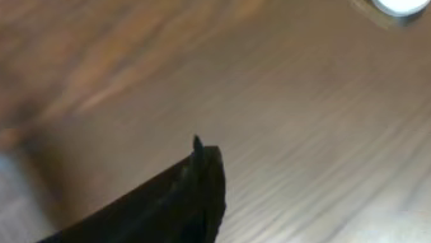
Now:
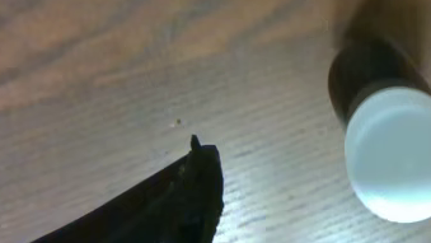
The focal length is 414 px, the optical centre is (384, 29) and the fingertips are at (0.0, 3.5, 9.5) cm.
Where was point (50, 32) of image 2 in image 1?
[143, 24]
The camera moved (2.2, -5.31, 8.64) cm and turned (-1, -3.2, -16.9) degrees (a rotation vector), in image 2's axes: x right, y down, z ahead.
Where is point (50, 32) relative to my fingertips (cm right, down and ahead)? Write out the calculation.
In image 1: (143, 24)
Lens distortion: small
Without the rotation = (143, 24) rotated by (1, 3.2, 16.9) degrees = (185, -47)
Shift in x = 185 - 50 = 135 px
Pixels from centre = 185 - 384 = -199 px
Depth = (focal length · move right - pixels from centre · move ahead) / shift = (414 · 2.2 - (-199) · 8.64) / 135 = (910.8 - (-1719.36)) / 135 = 2630.16 / 135 = 19.5 cm
Right of the camera ≈ -15.9 cm
Down from the camera ≈ 0.1 cm
From the fingertips = (right, down, depth) - fingertips = (-15.9, 0.1, 19.5) - (0.0, 3.5, 9.5) = (-15.9, -3.4, 10.0) cm
Between the fingers? no
